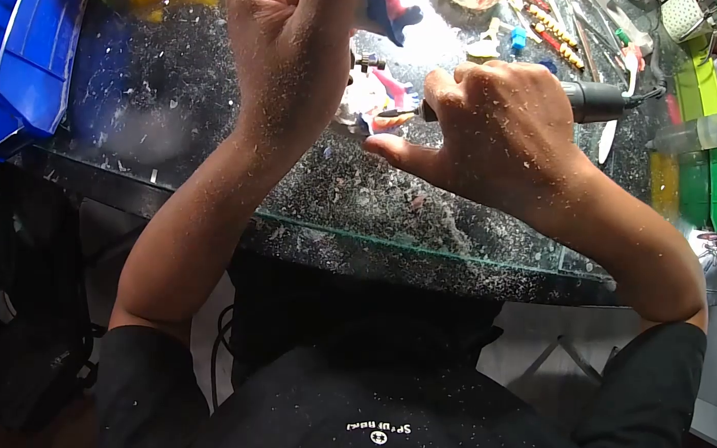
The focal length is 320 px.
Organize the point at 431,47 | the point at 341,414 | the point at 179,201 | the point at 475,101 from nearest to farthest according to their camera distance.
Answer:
the point at 475,101 → the point at 179,201 → the point at 341,414 → the point at 431,47

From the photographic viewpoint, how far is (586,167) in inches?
5.55

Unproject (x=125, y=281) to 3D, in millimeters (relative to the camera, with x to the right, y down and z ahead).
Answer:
(-184, 51, 197)

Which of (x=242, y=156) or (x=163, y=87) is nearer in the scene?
(x=242, y=156)

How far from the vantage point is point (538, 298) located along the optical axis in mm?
271

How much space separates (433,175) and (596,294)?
0.884ft

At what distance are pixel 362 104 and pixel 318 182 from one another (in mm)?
73

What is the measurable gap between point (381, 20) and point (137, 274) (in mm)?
226

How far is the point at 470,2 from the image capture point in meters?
0.233

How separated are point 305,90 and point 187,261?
136mm

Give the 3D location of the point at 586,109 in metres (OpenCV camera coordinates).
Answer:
(0.148, -0.069, 0.152)

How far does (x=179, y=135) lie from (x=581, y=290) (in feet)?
1.410

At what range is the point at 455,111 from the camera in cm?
15.3

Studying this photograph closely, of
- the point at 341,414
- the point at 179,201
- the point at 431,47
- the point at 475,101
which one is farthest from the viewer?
the point at 431,47

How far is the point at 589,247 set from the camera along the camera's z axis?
15.7 centimetres

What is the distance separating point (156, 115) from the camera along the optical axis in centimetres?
23.0

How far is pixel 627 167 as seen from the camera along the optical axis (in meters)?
0.272

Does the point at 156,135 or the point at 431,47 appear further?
the point at 431,47

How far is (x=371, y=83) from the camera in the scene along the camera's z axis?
21.3 cm

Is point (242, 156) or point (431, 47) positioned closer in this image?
point (242, 156)

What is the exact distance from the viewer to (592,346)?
125.2cm

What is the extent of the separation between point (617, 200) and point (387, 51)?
0.219 m

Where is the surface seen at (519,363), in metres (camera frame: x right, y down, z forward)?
(0.662, 0.594, 1.090)
